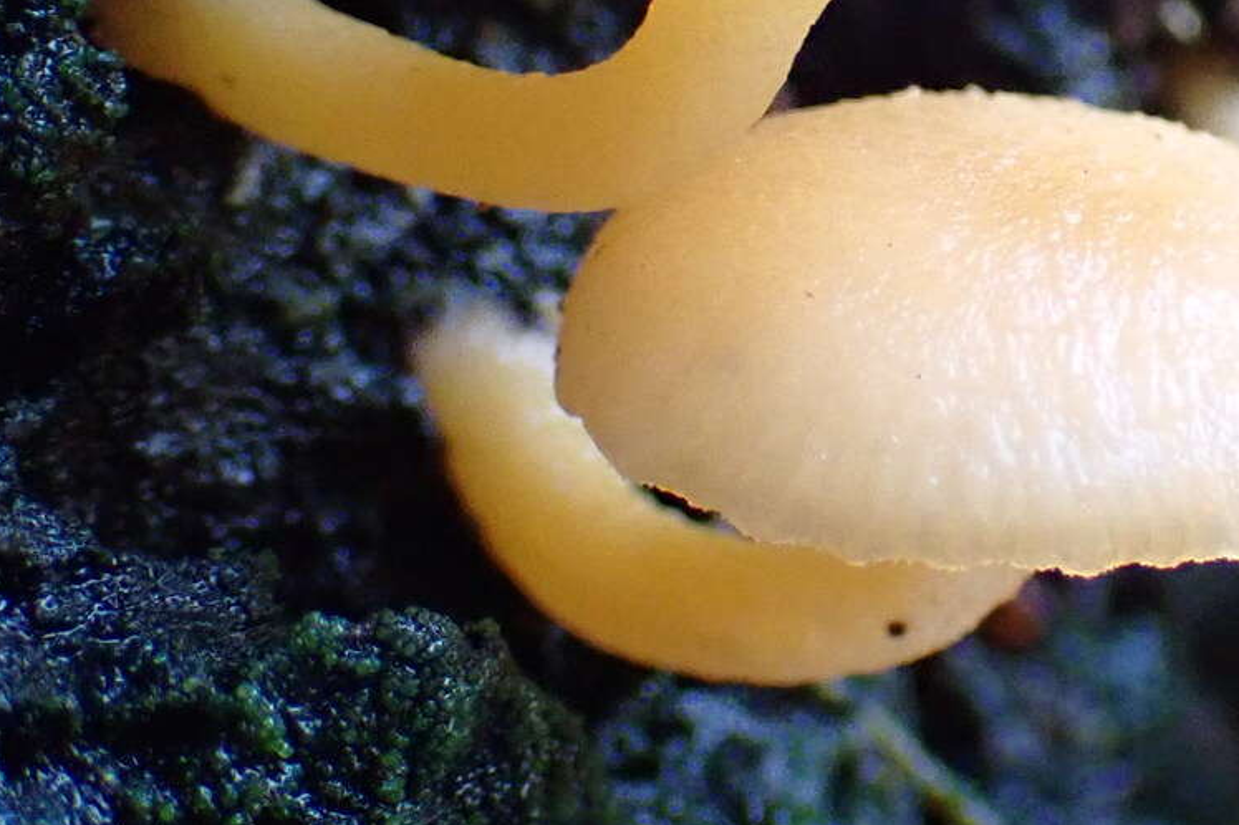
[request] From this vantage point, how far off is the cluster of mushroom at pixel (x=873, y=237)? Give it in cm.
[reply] 5.7 cm.
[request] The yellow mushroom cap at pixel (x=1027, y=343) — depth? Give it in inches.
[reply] 2.2 in.
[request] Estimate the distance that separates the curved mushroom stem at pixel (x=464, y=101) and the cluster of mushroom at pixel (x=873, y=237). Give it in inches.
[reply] 0.3 in.
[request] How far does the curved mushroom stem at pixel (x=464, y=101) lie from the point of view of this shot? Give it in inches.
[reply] 2.4 in.
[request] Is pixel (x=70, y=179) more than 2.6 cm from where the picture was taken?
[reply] Yep.
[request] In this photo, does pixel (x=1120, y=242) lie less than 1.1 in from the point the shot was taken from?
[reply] Nope.
